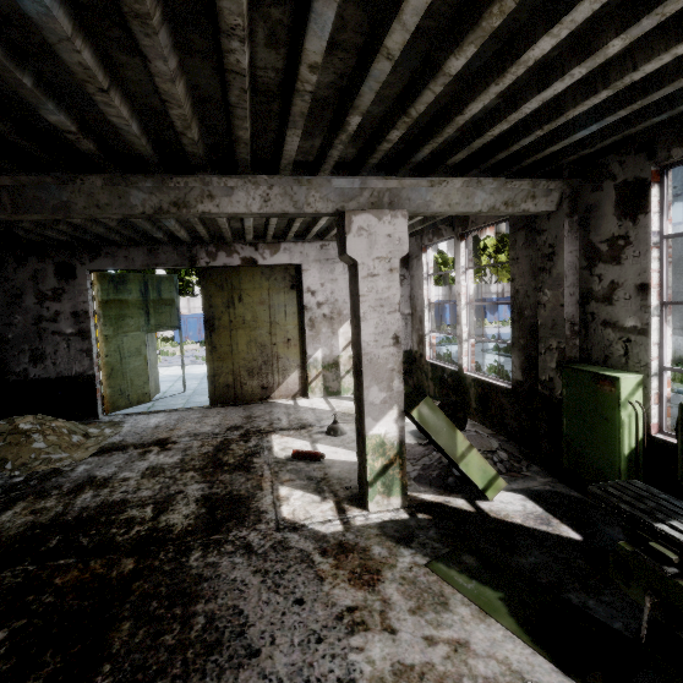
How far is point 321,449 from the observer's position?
7.52 metres

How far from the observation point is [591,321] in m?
5.56

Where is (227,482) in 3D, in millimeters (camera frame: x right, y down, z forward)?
(-1834, 2242, 6303)

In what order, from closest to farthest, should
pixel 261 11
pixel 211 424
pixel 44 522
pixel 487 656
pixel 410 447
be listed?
pixel 261 11 < pixel 487 656 < pixel 44 522 < pixel 410 447 < pixel 211 424

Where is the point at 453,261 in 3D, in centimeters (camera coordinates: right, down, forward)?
(1336, -969, 4696)

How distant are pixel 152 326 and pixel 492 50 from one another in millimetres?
11284

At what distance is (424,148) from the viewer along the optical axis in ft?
14.5

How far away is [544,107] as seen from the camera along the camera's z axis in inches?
154

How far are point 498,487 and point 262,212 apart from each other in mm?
4788

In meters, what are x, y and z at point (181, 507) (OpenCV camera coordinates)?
(-2.27, 2.34, 5.60)

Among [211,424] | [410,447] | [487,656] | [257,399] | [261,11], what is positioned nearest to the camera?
[261,11]

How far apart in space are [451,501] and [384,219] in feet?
12.8

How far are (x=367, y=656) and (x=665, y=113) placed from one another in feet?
18.5

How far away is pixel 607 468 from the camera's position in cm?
512

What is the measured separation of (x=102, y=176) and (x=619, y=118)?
225 inches

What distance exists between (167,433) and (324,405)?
12.9 ft

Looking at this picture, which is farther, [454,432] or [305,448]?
[305,448]

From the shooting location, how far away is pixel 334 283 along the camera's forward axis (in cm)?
1121

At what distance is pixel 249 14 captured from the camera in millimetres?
2294

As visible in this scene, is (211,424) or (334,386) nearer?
(211,424)

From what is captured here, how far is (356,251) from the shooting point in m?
4.93

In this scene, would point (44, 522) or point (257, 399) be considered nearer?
point (44, 522)

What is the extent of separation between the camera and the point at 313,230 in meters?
9.32
